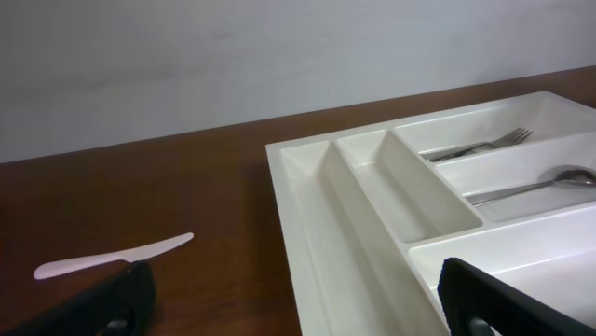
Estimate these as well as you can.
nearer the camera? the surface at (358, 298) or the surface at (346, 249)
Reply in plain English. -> Of the surface at (346, 249) and the surface at (358, 298), the one nearer the lens is the surface at (358, 298).
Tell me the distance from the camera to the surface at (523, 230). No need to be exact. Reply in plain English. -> The surface at (523, 230) sits 26 centimeters from the camera.
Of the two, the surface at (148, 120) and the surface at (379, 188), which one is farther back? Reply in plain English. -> Between the surface at (148, 120) and the surface at (379, 188), the more distant from the lens is the surface at (148, 120).
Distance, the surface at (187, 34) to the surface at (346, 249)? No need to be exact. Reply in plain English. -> distance from the surface at (187, 34) to the surface at (346, 249) is roughly 46 centimeters
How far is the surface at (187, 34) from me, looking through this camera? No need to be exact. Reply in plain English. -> Measured from the camera, the surface at (187, 34) is 53 centimeters away.
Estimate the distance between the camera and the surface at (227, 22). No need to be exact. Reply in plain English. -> The surface at (227, 22) lies at roughly 53 centimeters from the camera.
